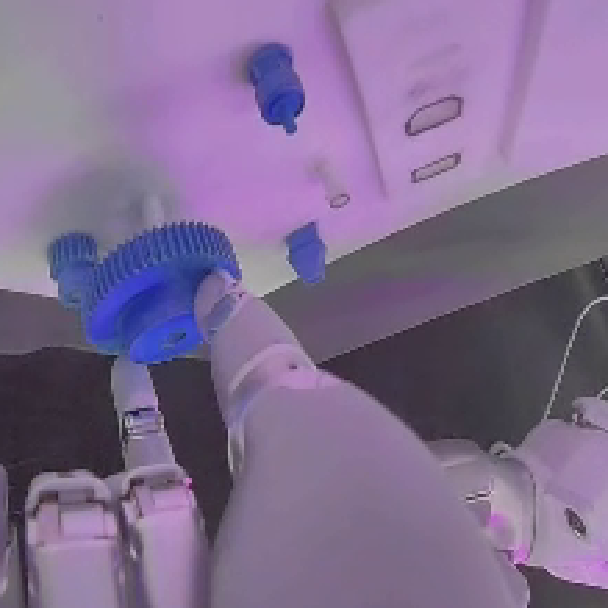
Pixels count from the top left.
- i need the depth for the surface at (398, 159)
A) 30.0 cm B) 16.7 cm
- B)
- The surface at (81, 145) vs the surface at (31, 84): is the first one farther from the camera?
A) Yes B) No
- A)
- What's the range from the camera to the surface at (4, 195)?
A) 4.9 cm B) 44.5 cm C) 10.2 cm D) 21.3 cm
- C)
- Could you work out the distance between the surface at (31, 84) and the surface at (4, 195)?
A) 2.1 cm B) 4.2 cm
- B)
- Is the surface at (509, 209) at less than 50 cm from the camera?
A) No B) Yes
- B)
